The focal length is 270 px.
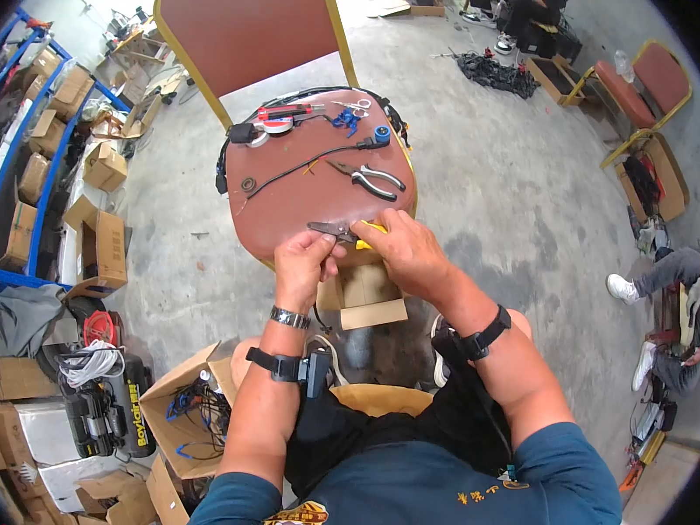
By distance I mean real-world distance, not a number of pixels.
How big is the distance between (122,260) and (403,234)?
56.03 inches

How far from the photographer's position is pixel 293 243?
37.4 cm

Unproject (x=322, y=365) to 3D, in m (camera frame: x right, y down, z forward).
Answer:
(-0.038, 0.145, 0.358)

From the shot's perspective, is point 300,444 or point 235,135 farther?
point 235,135

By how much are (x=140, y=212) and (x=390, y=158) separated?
52.52 inches

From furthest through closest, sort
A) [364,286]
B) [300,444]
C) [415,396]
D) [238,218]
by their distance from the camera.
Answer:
[364,286] → [415,396] → [238,218] → [300,444]

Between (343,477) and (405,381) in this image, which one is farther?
(405,381)

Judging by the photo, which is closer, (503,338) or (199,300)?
(503,338)

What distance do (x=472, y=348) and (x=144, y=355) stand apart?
134.4 cm

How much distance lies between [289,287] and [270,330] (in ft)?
0.214

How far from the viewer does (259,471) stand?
0.243 metres

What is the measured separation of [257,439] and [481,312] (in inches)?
13.02

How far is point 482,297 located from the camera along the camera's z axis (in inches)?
12.38

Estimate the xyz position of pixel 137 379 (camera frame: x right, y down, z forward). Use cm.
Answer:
(-88.4, 49.1, 78.5)

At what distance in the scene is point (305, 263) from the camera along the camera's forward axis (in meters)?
0.352

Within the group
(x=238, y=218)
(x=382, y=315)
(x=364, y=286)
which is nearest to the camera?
(x=238, y=218)

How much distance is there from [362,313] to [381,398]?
299 millimetres

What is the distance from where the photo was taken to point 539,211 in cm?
88.9

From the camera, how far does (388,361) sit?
33.55 inches

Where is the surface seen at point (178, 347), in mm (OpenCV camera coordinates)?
(-716, 357, 922)

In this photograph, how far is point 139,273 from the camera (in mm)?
1039

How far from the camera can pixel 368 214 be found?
0.484 metres

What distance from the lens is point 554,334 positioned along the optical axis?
783mm
